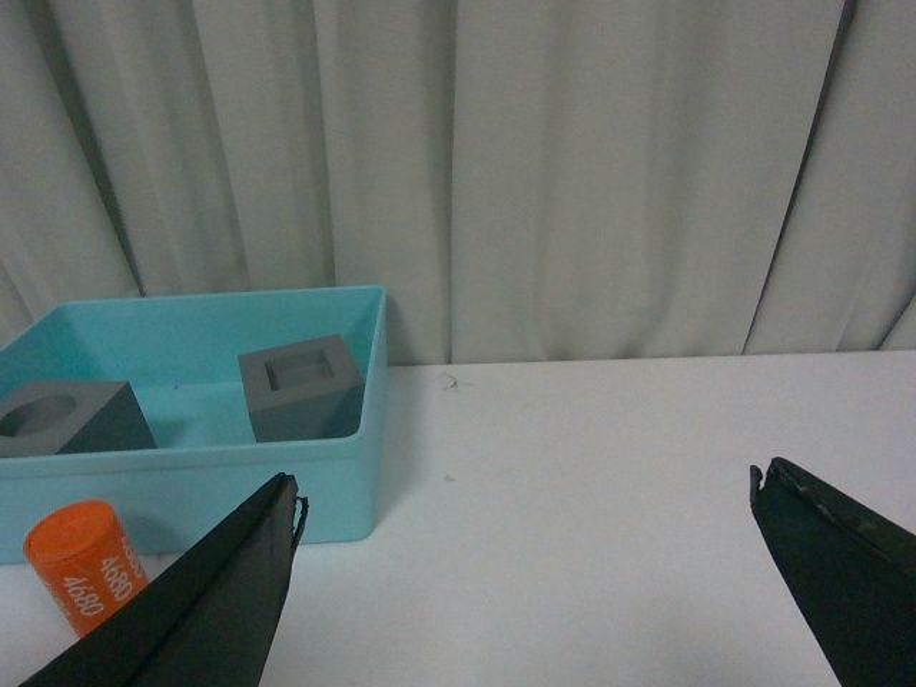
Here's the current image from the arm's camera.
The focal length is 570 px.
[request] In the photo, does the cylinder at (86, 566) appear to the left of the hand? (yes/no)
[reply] yes
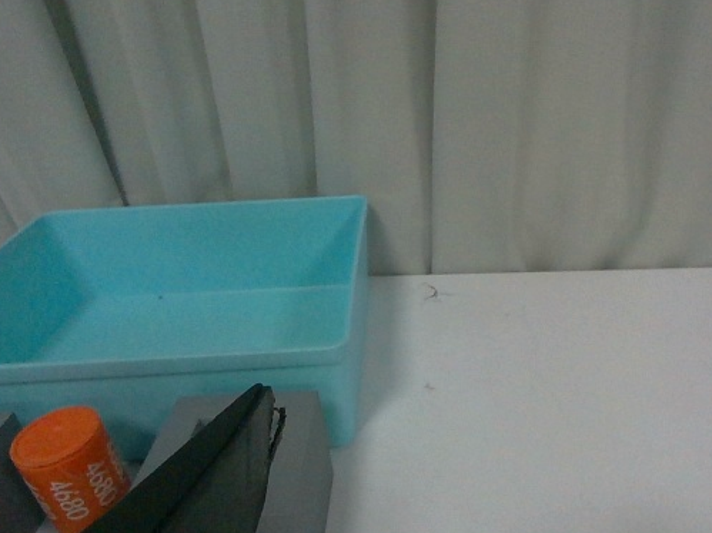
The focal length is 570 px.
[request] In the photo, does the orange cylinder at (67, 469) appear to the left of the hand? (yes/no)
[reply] yes
